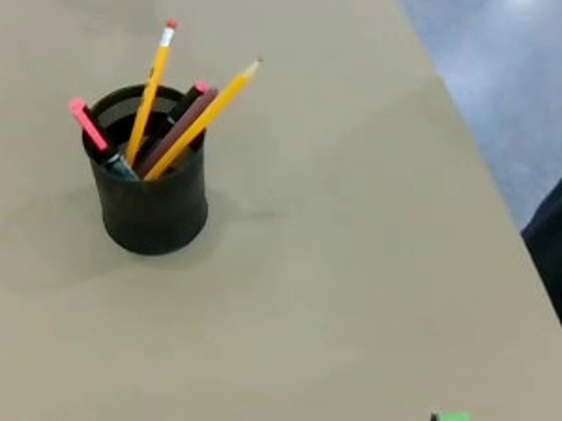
**Question:** Which object, the red-ended marker at (88, 128) or the spot at pixel (257, 124), has more distance to the camera?
**Answer:** The spot at pixel (257, 124) is deeper.

**Question:** Which object, the spot at pixel (302, 317) or the spot at pixel (143, 40), has more distance to the camera?
**Answer:** The spot at pixel (143, 40) is deeper.

**Question:** Which object, the spot at pixel (456, 154) or the spot at pixel (523, 348), has more distance to the camera?
**Answer:** The spot at pixel (456, 154) is deeper.

**Question:** the depth at the spot at pixel (139, 231)?
**Answer:** 48.0 cm.

**Question:** Estimate the distance between the camera and the spot at pixel (332, 234).
**Answer:** Around 52.5 cm.

**Question:** Say how far the spot at pixel (143, 40) is from the red-ended marker at (88, 128).
**Answer:** I get 22.4 cm.

